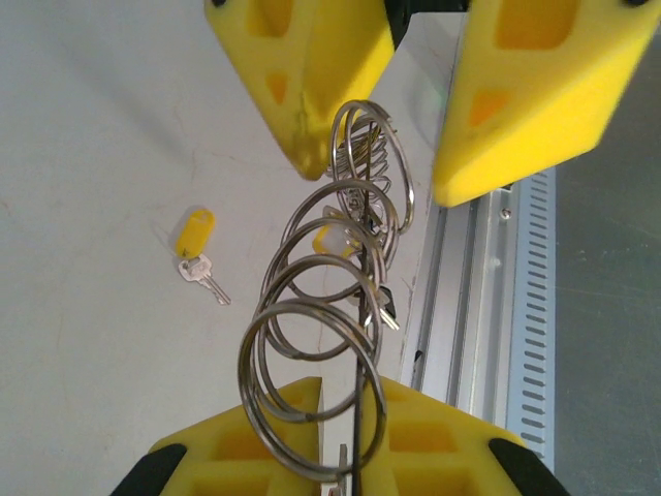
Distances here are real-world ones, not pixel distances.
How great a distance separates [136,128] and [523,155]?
1.297 ft

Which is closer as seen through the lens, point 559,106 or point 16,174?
point 559,106

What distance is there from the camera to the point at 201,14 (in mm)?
464

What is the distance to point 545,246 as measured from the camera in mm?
389

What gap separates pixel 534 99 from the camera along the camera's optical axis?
0.06 meters

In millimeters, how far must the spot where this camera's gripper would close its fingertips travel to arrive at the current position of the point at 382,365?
236

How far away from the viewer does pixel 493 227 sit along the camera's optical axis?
39.0 centimetres

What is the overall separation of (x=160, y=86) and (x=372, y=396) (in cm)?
42.4

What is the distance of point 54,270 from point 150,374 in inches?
4.56

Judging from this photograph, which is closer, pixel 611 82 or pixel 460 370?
pixel 611 82

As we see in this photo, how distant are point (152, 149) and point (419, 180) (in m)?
0.26

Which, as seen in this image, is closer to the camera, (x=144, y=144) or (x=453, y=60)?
(x=144, y=144)

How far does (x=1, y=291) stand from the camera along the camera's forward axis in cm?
30.3

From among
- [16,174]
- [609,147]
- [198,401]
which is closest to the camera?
[198,401]

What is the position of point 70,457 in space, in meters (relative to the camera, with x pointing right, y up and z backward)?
(-0.171, -0.138, -0.264)

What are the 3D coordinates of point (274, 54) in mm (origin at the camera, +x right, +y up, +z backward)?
(-11, 37, -78)

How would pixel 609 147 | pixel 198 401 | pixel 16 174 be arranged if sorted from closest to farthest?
pixel 198 401, pixel 16 174, pixel 609 147

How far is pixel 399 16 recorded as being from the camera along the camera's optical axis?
0.377ft

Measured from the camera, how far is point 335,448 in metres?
0.29

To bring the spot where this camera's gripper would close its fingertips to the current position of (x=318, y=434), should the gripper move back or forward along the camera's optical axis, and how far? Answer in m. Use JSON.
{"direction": "back", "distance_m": 0.025}

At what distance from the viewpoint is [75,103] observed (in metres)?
0.39

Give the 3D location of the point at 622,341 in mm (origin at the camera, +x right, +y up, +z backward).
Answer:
(258, -83, -357)

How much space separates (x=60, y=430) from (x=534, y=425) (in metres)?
0.34

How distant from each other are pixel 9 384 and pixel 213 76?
0.33m

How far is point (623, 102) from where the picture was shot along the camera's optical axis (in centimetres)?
49.9

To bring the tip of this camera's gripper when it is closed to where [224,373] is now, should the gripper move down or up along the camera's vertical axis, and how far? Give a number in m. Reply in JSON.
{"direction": "down", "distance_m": 0.059}

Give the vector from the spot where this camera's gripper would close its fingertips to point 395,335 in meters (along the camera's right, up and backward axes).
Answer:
(0.051, -0.037, -0.238)
